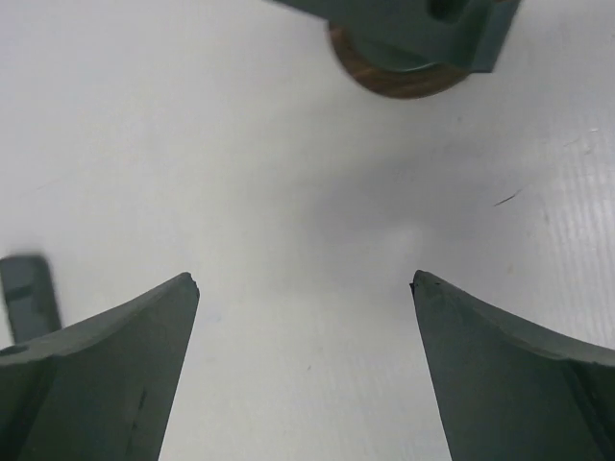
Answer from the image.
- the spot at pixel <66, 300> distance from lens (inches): 14.4
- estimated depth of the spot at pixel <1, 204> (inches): 15.4
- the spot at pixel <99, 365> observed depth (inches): 3.2
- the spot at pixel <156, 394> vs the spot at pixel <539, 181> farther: spot at pixel <539, 181>
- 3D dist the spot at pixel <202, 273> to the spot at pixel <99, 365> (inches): 8.1
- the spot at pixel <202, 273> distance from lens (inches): 11.1
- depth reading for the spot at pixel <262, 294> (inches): 10.3
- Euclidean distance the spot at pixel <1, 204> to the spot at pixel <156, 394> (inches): 15.9
